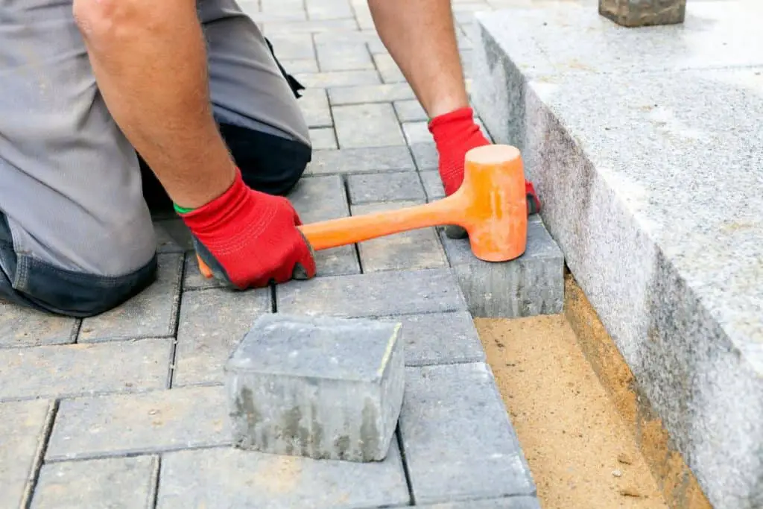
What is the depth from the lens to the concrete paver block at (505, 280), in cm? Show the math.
Opposite edges: (447, 258), (564, 258)
Physical size across the view: about 28.3 cm
Size in pixels = 564 - 447 = 117 px
Focal length: about 870 px
Distance = focal length * physical size / size in pixels = 870 * 28.3 / 117 = 210.4 cm
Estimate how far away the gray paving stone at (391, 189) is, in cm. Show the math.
Opposite edges: (349, 189), (422, 187)
Physical size across the view: about 21.2 cm
Size in pixels = sqrt((422 - 349)^2 + (189 - 187)^2) = 73 px
Distance = focal length * physical size / size in pixels = 870 * 21.2 / 73 = 252.7 cm
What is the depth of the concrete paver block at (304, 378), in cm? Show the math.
Opposite edges: (225, 387), (405, 387)
Physical size across the view: about 29.7 cm
Size in pixels = 405 - 225 = 180 px
Distance = focal length * physical size / size in pixels = 870 * 29.7 / 180 = 143.6 cm
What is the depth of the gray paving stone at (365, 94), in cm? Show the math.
Opposite edges: (329, 96), (411, 91)
Physical size across the view: about 30.7 cm
Size in pixels = sqrt((411 - 329)^2 + (96 - 91)^2) = 82 px
Distance = focal length * physical size / size in pixels = 870 * 30.7 / 82 = 325.7 cm
